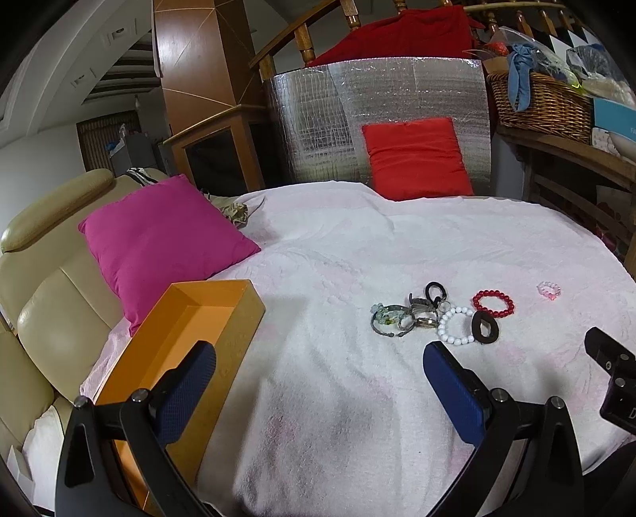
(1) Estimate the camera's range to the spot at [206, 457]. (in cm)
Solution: 20.6 cm
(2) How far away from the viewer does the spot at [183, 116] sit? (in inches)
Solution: 32.2 in
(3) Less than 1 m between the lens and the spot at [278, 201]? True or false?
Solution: true
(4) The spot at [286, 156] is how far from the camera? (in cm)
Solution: 108.9 cm
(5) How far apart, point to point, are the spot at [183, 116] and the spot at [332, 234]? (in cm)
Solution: 91.2 cm
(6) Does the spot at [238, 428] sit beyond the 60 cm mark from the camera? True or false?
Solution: false
